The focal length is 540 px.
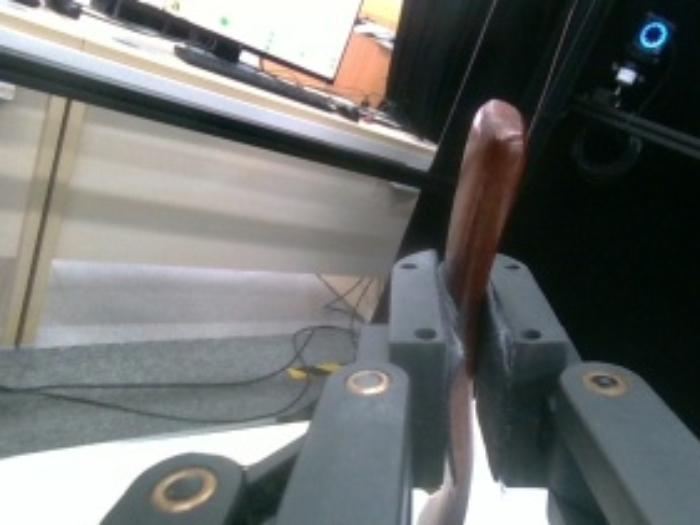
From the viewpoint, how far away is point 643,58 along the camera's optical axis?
1264 millimetres

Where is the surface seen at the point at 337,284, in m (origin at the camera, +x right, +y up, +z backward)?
(-0.045, -0.097, -2.332)

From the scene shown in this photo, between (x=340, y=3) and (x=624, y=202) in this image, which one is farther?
(x=340, y=3)

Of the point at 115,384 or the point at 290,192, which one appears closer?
the point at 115,384

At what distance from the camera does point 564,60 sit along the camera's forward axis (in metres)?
1.29

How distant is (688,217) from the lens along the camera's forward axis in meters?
1.18

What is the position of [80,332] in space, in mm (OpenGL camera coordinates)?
(-703, -185, -1498)

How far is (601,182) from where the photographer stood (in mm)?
1373

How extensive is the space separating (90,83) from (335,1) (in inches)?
43.38

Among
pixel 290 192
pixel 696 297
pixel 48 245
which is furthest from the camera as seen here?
pixel 290 192

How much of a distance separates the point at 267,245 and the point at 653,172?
3.546 ft

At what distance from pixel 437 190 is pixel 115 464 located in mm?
1109

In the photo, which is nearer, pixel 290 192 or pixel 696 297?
pixel 696 297

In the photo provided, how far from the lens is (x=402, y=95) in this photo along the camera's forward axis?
2.19m

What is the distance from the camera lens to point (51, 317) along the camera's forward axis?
149.9cm

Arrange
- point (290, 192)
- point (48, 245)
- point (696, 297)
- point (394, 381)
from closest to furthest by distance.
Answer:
point (394, 381)
point (696, 297)
point (48, 245)
point (290, 192)

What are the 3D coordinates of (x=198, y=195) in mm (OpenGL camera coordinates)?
(-384, 172, -1435)

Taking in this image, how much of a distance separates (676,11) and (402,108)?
111.3 centimetres

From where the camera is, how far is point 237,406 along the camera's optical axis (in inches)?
58.14

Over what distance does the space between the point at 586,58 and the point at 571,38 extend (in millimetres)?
76

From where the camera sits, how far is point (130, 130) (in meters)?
1.26

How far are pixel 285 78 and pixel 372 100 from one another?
0.62 m

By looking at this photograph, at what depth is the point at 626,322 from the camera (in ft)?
4.18
